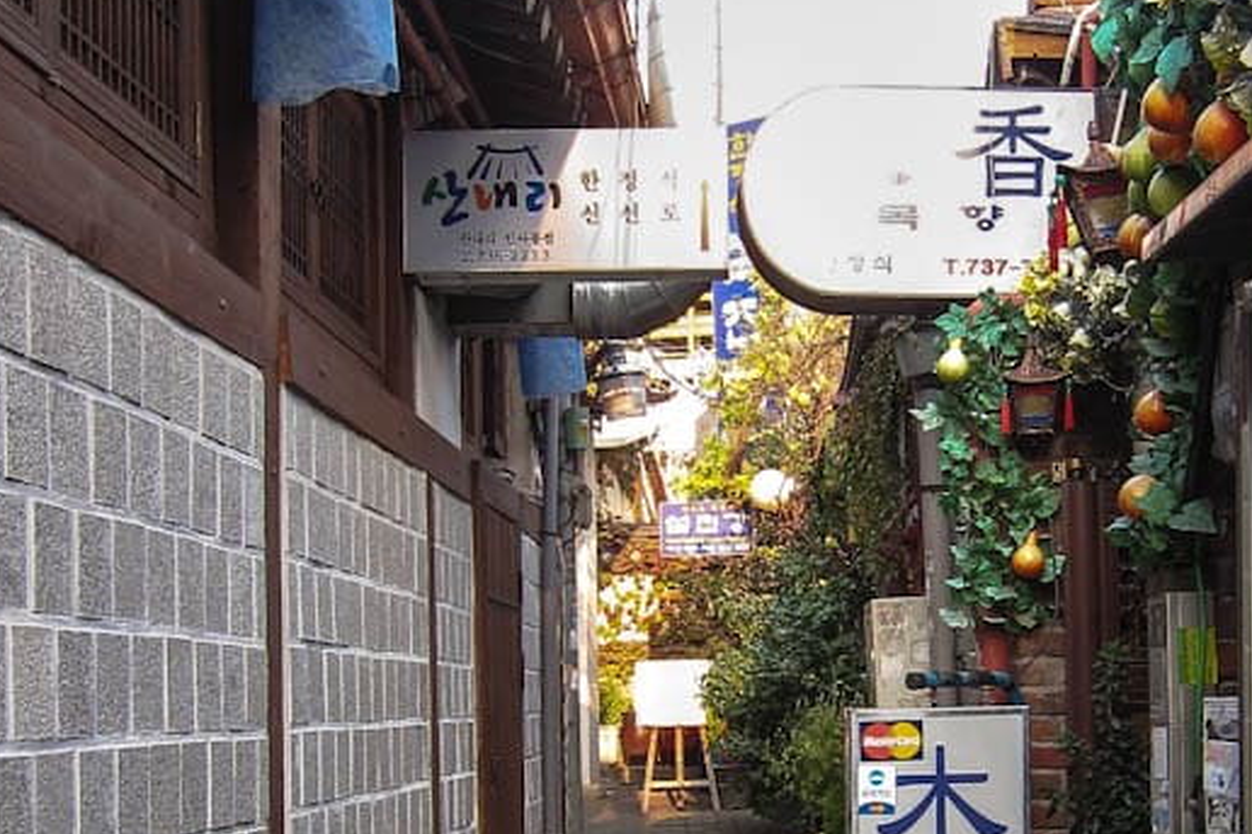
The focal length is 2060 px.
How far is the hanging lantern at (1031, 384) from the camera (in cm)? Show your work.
Endpoints: (1029, 338), (1022, 443)
True span ≈ 33.5 cm
Span in pixels = sqrt((1029 - 1022)^2 + (443 - 338)^2) = 105 px
Distance from the camera = focal length * true span / span in pixels = 2060 * 33.5 / 105 = 657.2 cm
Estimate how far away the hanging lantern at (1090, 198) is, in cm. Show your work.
Endpoints: (1094, 141), (1119, 251)
True span ≈ 30.4 cm
Span in pixels = sqrt((1119 - 1094)^2 + (251 - 141)^2) = 113 px
Distance from the camera = focal length * true span / span in pixels = 2060 * 30.4 / 113 = 554.2 cm
